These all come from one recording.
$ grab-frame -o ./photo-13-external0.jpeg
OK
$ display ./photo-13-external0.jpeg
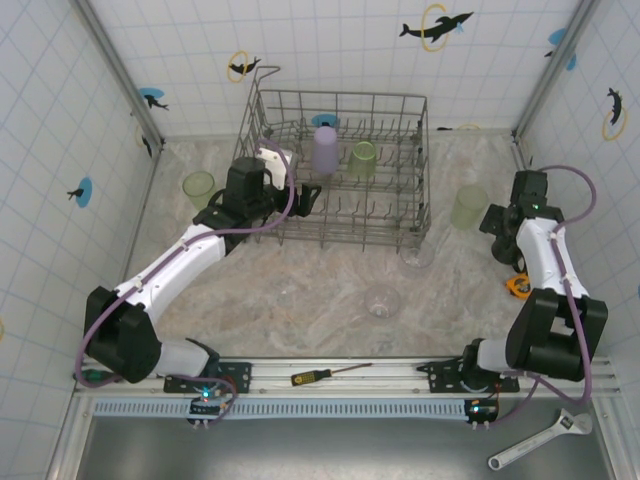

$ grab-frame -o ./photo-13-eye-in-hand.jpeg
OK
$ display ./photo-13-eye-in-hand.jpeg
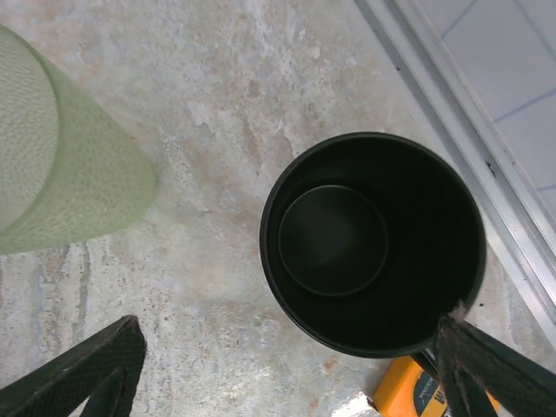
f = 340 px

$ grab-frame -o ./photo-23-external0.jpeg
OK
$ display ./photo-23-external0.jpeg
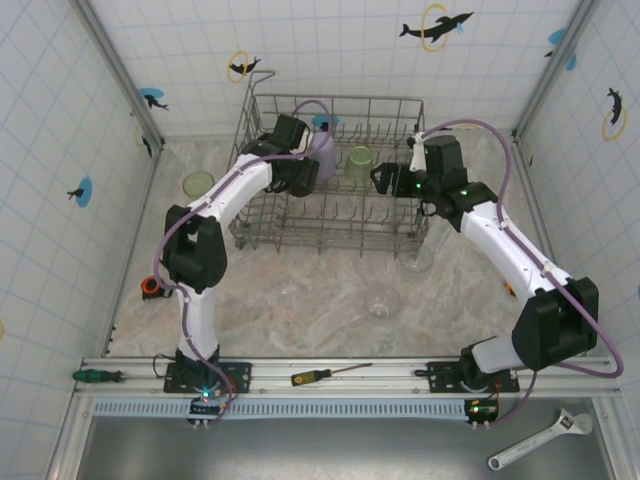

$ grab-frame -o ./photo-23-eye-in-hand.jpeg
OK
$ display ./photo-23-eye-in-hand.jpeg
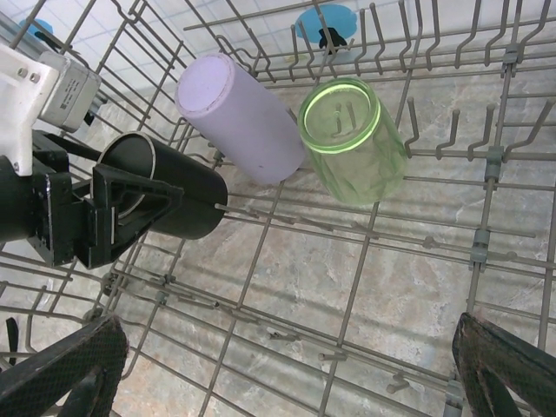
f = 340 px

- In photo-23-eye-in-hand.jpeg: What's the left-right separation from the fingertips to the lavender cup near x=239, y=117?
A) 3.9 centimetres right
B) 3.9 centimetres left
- B
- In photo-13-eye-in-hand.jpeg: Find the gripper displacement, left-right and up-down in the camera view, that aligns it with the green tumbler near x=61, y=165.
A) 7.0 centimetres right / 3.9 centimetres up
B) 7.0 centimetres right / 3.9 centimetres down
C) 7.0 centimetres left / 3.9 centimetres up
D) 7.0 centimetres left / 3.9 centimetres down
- C
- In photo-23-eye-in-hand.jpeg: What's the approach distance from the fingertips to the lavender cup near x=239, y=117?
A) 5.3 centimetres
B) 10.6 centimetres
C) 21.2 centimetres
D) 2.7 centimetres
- C
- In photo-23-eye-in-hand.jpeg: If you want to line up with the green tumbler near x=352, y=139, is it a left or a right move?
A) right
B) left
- A
